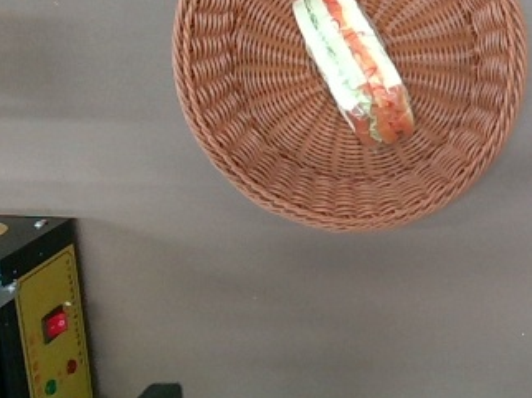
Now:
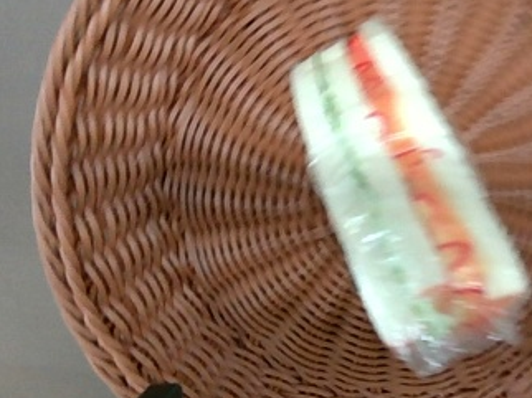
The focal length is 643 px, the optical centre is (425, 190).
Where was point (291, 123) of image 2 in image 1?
[295, 32]
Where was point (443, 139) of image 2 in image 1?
[366, 26]
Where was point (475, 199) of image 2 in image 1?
[380, 50]
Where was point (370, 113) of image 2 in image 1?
[331, 19]
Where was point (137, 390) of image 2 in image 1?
[238, 174]
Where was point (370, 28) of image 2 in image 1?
out of view
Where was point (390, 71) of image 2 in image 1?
out of view
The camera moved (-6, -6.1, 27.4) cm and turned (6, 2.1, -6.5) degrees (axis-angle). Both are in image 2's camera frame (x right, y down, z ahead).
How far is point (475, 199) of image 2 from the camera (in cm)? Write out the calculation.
Match in image 1: (380, 50)
Lens distortion: small
With the camera's turn undone = (380, 50) rotated by (-6, -2.1, 6.5) degrees = (369, 113)
Disparity in x = 369 − 475 = -106 px
Pixels from centre = 369 − 425 = -56 px
Depth = (focal length × move right − pixels from centre × move ahead) / disparity = (643 × (-6) − (-56) × 27.4) / (-106) = (-3858 − (-1534.4)) / (-106) = -2323.6 / (-106) = 21.9 cm
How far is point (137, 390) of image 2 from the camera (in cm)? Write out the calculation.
Match in image 1: (238, 174)
Lens distortion: small
With the camera's turn undone = (238, 174) rotated by (-6, -2.1, 6.5) degrees = (211, 219)
Disparity in y = 219 − 390 = -171 px
Pixels from centre = 219 − 190 = 29 px
Depth = (focal length × move down − pixels from centre × move ahead) / disparity = (643 × (-6.1) − 29 × 27.4) / (-171) = (-3922.3 − 794.6) / (-171) = -4716.9 / (-171) = 27.6 cm
